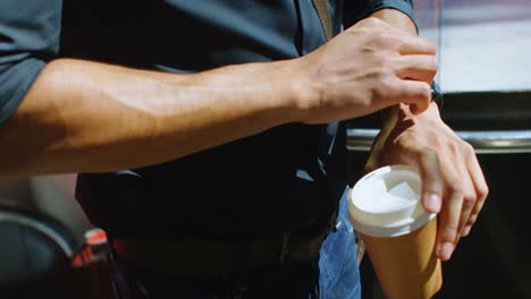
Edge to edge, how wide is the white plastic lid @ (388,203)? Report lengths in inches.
A gripper closing on the white plastic lid @ (388,203) needs an opening of about 3 inches.
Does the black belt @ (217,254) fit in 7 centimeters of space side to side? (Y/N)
Y
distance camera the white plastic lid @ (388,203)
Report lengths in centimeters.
From where the picture was taken, the white plastic lid @ (388,203) is about 98 centimeters away.
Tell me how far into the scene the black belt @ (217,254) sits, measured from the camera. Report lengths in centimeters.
From the viewpoint of this photo, the black belt @ (217,254) is 109 centimeters away.
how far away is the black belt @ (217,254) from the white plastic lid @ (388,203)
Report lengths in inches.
The black belt @ (217,254) lies at a distance from the white plastic lid @ (388,203) of about 10 inches.
